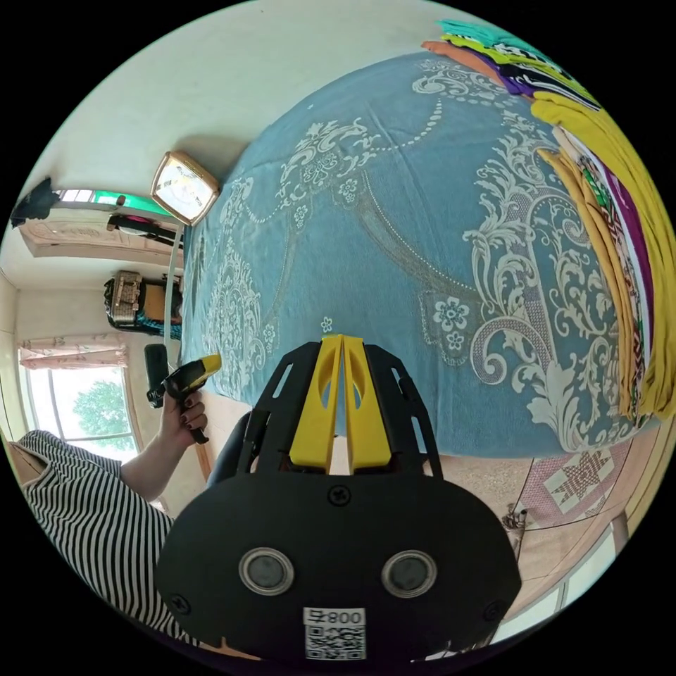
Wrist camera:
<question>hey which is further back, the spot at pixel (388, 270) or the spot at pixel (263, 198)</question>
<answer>Probably the spot at pixel (263, 198).</answer>
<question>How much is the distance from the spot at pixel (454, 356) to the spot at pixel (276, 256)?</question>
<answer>Estimated: 0.427 m.</answer>
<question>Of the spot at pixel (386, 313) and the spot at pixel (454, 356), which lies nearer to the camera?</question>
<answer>Pretty sure it's the spot at pixel (454, 356).</answer>
